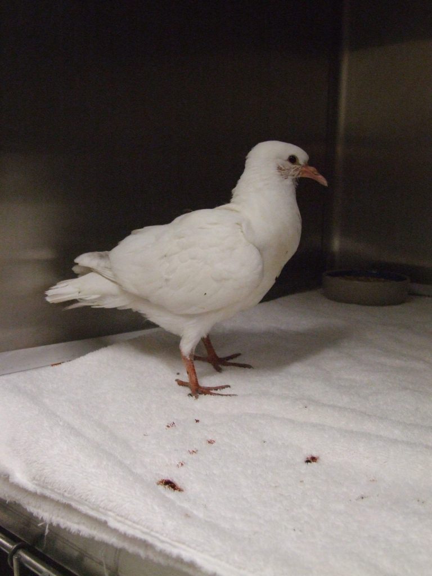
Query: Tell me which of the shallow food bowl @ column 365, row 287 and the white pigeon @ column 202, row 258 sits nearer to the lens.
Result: white pigeon
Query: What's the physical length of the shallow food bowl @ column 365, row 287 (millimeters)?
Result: 111
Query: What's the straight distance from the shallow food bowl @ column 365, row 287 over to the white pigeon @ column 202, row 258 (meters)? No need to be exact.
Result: 0.37
